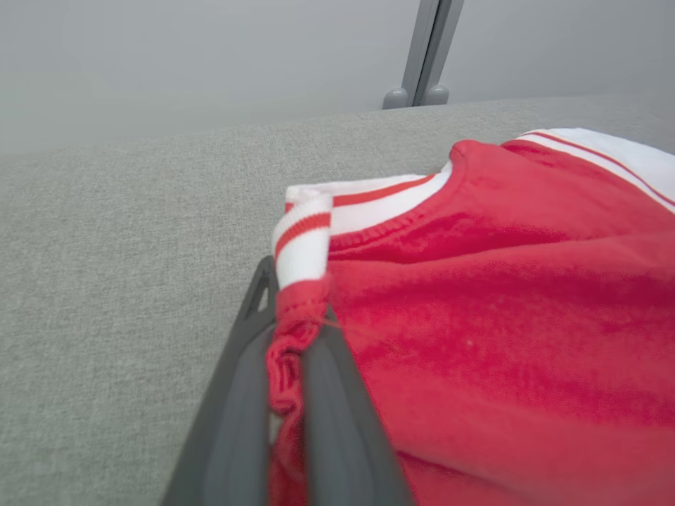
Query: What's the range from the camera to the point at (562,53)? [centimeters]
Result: 57.2cm
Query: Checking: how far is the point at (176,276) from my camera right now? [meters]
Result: 0.158m
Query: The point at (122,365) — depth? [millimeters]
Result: 129mm
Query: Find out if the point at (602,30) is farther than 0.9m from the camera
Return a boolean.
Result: false
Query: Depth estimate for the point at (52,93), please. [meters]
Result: 0.432m
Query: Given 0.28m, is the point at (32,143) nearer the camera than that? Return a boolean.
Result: false
